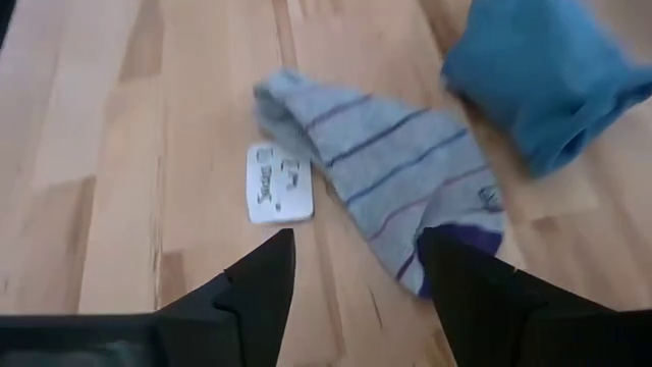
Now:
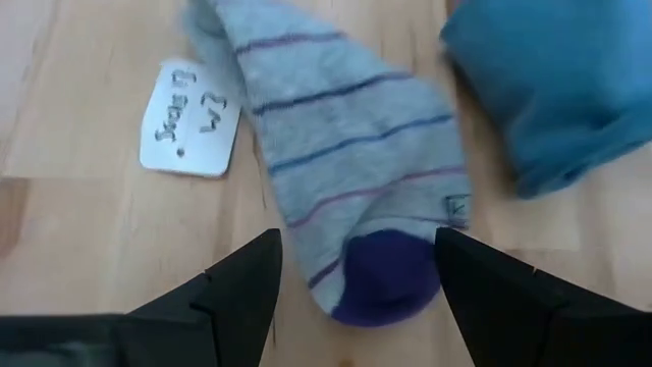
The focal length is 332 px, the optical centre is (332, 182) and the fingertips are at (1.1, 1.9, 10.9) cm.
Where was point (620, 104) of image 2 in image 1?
[582, 94]
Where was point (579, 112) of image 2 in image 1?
[555, 107]
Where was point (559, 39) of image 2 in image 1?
[527, 58]
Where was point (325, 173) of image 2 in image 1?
[386, 195]
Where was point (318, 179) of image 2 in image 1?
[382, 201]
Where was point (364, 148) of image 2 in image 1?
[409, 171]
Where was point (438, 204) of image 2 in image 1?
[475, 197]
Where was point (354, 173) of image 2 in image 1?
[406, 190]
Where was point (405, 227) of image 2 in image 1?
[457, 219]
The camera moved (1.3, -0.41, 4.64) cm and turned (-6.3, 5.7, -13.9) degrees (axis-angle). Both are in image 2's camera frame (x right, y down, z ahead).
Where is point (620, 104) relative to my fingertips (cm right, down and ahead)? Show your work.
Same point in image 1: (582, 94)
Lens distortion: small
Corrected for the turn = (582, 94) rotated by (6.3, -5.7, 13.9) degrees = (556, 119)
Disparity in x = 556 - 620 = -64 px
Pixels from centre = 556 - 332 = 224 px
Depth = (focal length × move right - pixels from centre × move ahead) / disparity = (332 × 1.3 - 224 × 4.64) / (-64) = (431.6 - 1039.36) / (-64) = -607.76 / (-64) = 9.5 cm
Right of the camera = (x - centre x) × depth / focal length = (620 - 332) × 9.5 / 332 = 8.2 cm
Down from the camera = (y - centre y) × depth / focal length = (104 - 182) × 9.5 / 332 = -2.2 cm
From the fingertips = (right, down, depth) - fingertips = (8.2, -2.2, 9.5) - (1.1, 1.9, 10.9) = (7.1, -4.1, -1.4) cm
Between the fingers? no
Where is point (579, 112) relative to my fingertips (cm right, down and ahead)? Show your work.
Same point in image 1: (555, 107)
Lens distortion: small
Corrected for the turn = (555, 107) rotated by (6.3, -5.7, 13.9) degrees = (529, 124)
Disparity in x = 529 - 579 = -50 px
Pixels from centre = 529 - 332 = 197 px
Depth = (focal length × move right - pixels from centre × move ahead) / disparity = (332 × 1.3 - 197 × 4.64) / (-50) = (431.6 - 914.08) / (-50) = -482.48 / (-50) = 9.6 cm
Right of the camera = (x - centre x) × depth / focal length = (579 - 332) × 9.6 / 332 = 7.1 cm
Down from the camera = (y - centre y) × depth / focal length = (112 - 182) × 9.6 / 332 = -2.0 cm
From the fingertips = (right, down, depth) - fingertips = (7.1, -2.0, 9.6) - (1.1, 1.9, 10.9) = (6.0, -3.9, -1.3) cm
Between the fingers? no
